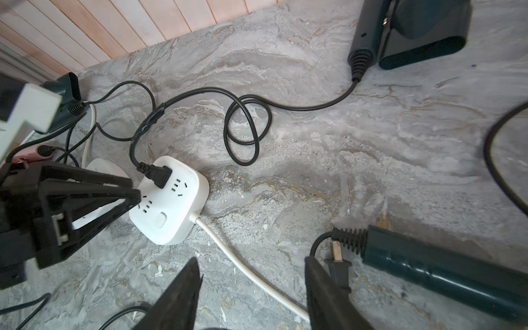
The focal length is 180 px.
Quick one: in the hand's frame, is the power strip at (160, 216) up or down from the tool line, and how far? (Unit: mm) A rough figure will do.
Down: 78 mm
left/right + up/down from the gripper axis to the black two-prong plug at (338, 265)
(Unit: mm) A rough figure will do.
Right: 78 mm / down: 68 mm
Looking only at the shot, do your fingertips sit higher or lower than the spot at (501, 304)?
Higher
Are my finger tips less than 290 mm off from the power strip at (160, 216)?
Yes
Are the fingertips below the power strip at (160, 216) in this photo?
Yes
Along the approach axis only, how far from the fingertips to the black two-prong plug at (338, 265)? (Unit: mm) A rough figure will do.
Approximately 51 mm
